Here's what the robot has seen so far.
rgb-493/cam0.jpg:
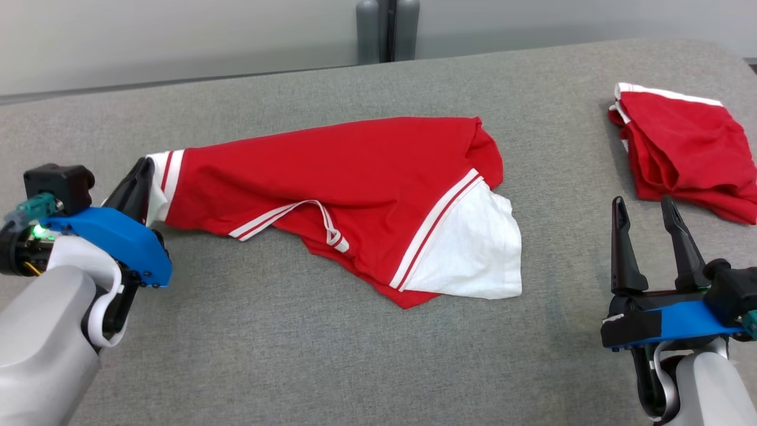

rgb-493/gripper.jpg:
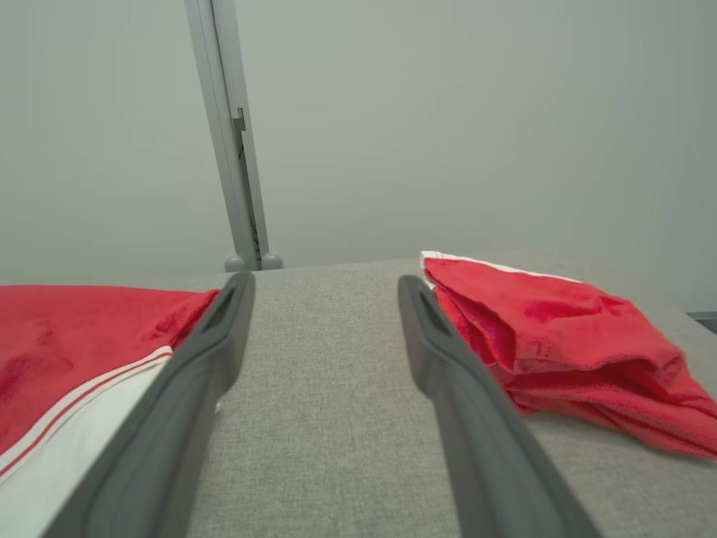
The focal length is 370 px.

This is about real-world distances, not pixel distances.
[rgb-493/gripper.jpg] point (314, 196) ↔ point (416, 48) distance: 27 cm.
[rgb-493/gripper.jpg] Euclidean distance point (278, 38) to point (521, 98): 38 cm.
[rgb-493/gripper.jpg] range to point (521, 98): 59 cm.
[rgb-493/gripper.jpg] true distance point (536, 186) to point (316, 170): 39 cm.
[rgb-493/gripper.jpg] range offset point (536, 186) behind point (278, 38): 14 cm.
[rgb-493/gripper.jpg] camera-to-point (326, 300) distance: 33 cm.
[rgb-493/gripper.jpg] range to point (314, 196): 63 cm.
